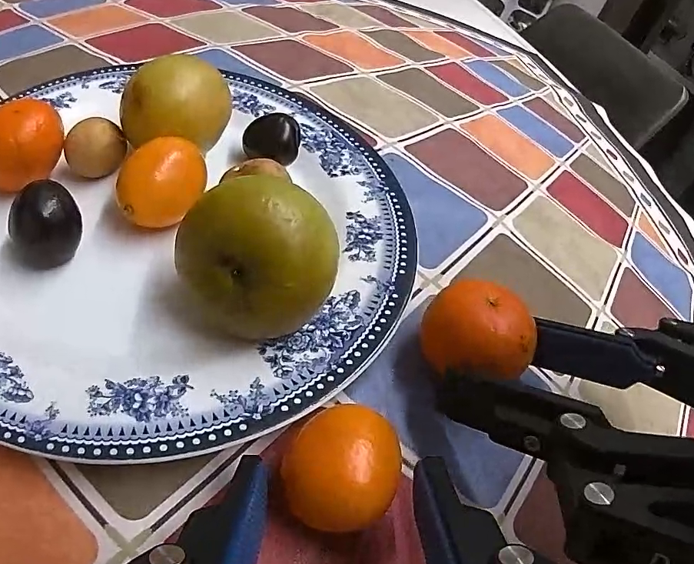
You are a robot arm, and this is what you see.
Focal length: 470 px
Q: The point at x=639, y=491 is it farther from camera than the point at x=508, y=517? Reply YES or NO.
A: NO
Q: The point at x=482, y=550 is it farther from camera than the point at x=373, y=418? Reply YES or NO.
A: NO
Q: The point at x=550, y=379 is it farther from camera than the point at x=595, y=415? Reply YES or NO.
A: YES
Q: How far is the point at x=35, y=514 from where the picture was taken?
A: about 94mm
Q: how far is the point at x=595, y=415 from the point at x=482, y=550 in real life
A: about 55mm
